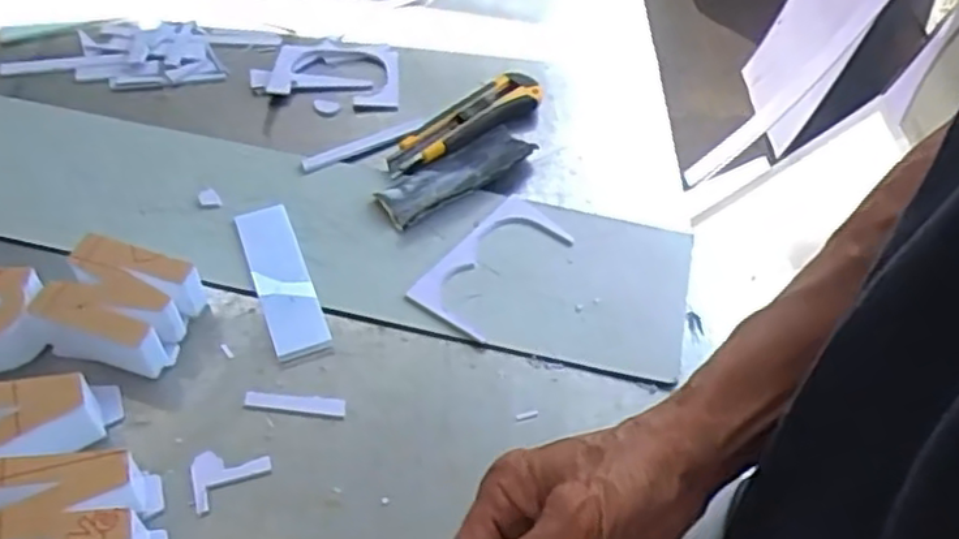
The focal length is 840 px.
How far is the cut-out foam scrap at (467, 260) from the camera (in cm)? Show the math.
Edge pixels: (539, 210), (441, 320)
Actual size ≈ 11.1 cm
Apparent size = sqrt((539 - 441)^2 + (320 - 210)^2) = 147 px
Distance from the camera = focal length * actual size / apparent size = 840 * 11.1 / 147 = 63.4 cm
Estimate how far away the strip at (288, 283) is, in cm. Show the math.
Edge pixels: (260, 210), (306, 354)
Actual size ≈ 11.1 cm
Apparent size = sqrt((306 - 260)^2 + (354 - 210)^2) = 151 px
Distance from the camera = focal length * actual size / apparent size = 840 * 11.1 / 151 = 61.7 cm
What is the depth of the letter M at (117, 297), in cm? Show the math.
Edge pixels: (39, 291), (185, 336)
Actual size ≈ 10.4 cm
Apparent size = sqrt((185 - 39)^2 + (336 - 291)^2) = 153 px
Distance from the camera = focal length * actual size / apparent size = 840 * 10.4 / 153 = 57.1 cm
